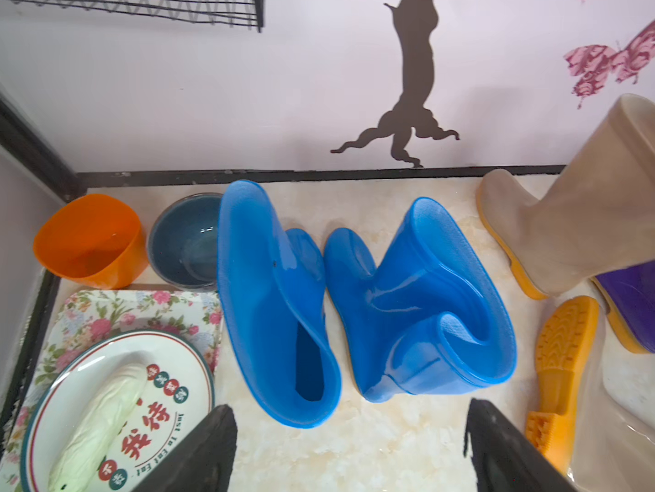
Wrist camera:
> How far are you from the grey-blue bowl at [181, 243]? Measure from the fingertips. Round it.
43 cm.
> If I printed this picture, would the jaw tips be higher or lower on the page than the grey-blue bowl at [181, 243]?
In the picture, the jaw tips appear lower than the grey-blue bowl at [181, 243].
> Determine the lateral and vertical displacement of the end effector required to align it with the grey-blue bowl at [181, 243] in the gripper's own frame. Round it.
Move 24 cm left and 11 cm down.
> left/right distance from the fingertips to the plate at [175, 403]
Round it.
21 cm left, roughly.
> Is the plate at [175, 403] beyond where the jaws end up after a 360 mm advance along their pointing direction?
no
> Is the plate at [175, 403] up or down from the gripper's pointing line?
Go down.
